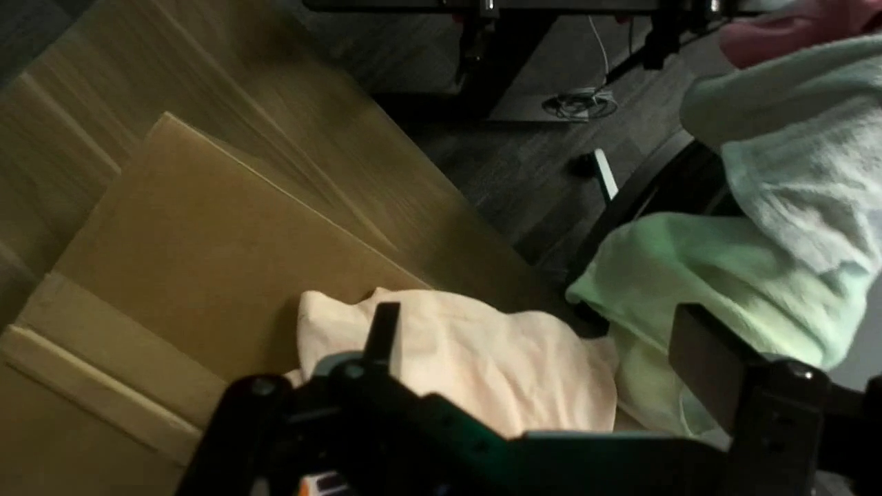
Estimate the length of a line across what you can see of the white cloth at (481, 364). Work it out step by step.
Real span ≈ 24.1 cm
Edge pixels: (297, 326), (615, 393)
Span in pixels = √((615 - 297)² + (393 - 326)²) = 325 px
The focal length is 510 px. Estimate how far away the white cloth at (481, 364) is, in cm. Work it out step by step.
Distance from the camera = focal length × real span / span in pixels = 510 × 24.1 / 325 = 37.8 cm
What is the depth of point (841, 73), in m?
0.35
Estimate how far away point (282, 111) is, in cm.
61.8
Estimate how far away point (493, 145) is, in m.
1.37
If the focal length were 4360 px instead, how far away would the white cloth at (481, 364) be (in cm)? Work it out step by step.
Distance from the camera = focal length × real span / span in pixels = 4360 × 24.1 / 325 = 323.3 cm
